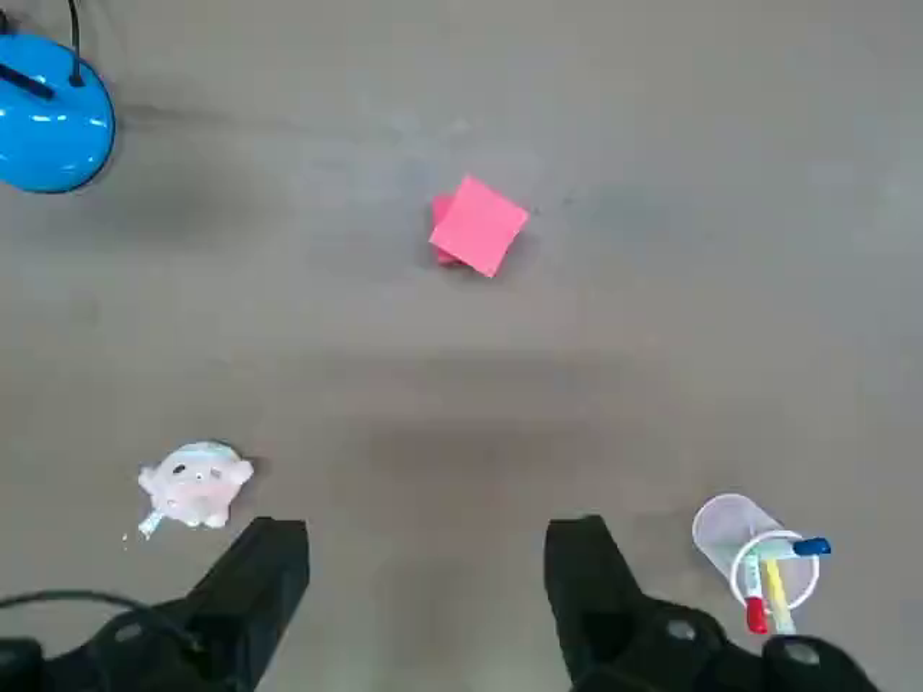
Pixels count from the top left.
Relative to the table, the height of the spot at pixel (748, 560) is 6 cm.
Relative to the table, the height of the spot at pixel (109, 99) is 0 cm.
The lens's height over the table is 58 cm.
